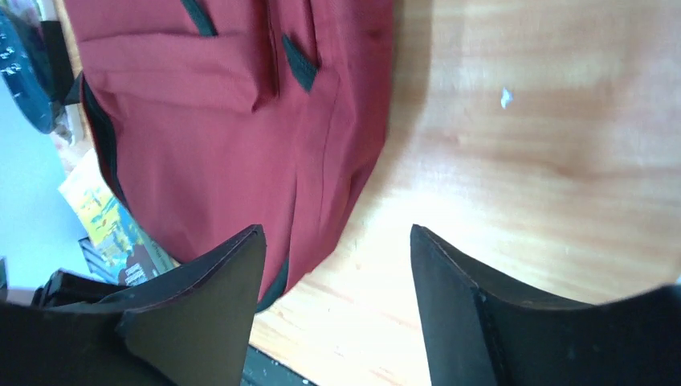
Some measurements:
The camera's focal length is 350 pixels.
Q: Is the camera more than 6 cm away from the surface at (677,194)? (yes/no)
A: yes
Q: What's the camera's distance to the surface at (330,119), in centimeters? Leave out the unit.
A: 17.2
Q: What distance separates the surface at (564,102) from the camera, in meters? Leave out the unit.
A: 0.149
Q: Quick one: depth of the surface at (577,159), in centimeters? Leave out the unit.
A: 15.3
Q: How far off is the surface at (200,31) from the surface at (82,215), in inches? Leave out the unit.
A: 17.2
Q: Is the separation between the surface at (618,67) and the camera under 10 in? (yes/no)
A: yes
